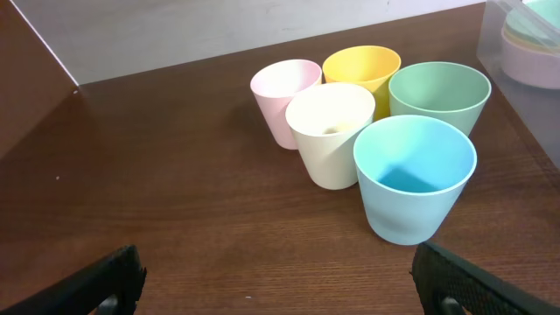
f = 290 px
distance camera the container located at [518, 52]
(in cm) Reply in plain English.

The depth of the container located at [518, 52] is 29.9 centimeters.

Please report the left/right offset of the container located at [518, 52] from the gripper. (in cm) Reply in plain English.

With respect to the gripper tips, the lateral displacement of the container located at [518, 52] is 25.1 centimeters to the right.

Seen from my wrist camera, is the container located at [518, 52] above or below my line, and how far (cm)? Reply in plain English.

Looking through the wrist camera, the vertical separation between the gripper's forward line and the container located at [518, 52] is 4.1 centimeters up.

